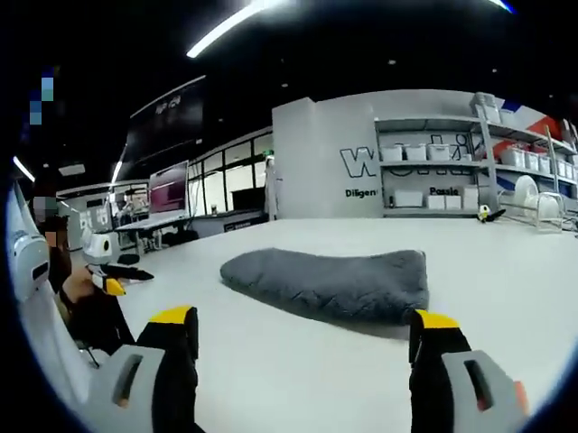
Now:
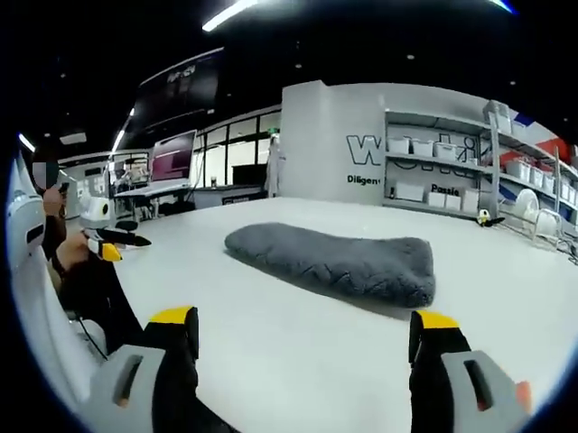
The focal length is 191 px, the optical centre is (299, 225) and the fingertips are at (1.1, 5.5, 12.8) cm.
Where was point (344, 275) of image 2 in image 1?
[332, 298]
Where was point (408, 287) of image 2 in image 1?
[397, 305]
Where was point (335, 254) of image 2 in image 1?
[326, 277]
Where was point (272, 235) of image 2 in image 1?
[265, 262]
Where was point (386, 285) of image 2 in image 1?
[374, 305]
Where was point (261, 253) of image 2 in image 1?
[253, 281]
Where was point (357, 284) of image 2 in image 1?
[345, 307]
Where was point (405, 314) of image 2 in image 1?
[397, 332]
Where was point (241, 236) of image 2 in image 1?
[235, 265]
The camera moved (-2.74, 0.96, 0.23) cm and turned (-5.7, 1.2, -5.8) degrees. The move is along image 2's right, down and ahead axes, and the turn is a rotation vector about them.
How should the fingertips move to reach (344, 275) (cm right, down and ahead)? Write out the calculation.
Same point in image 1: (332, 298)
Lens distortion: small
Corrected for the turn = (332, 298) rotated by (5.7, -1.2, 5.8) degrees = (321, 279)
Parallax in x = 321 − 344 = -23 px
Pixels from centre = 321 − 299 = 22 px
Depth = (focal length × move right − pixels from centre × move ahead) ÷ parallax = (191 × (-2.74) − 22 × 0.23) ÷ (-23) = (-523.34 − 5.06) ÷ (-23) = -528.4 ÷ (-23) = 23.0 cm
Right of the camera ≈ 5.6 cm
Down from the camera ≈ 6.3 cm
From the fingertips = (right, down, depth) − fingertips = (5.6, 6.3, 23.0) − (1.1, 5.5, 12.8) = (4.5, 0.8, 10.2) cm
Is that point where the fingertips would close? no
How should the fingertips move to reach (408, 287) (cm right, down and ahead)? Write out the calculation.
Same point in image 1: (397, 305)
Lens distortion: too large to triangulate
Depth ≈ 17.8 cm
Right of the camera ≈ 12.0 cm
Down from the camera ≈ 6.8 cm
From the fingertips = (right, down, depth) − fingertips = (12.0, 6.8, 17.8) − (1.1, 5.5, 12.8) = (10.9, 1.3, 5.0) cm
Is that point where the fingertips would close? no
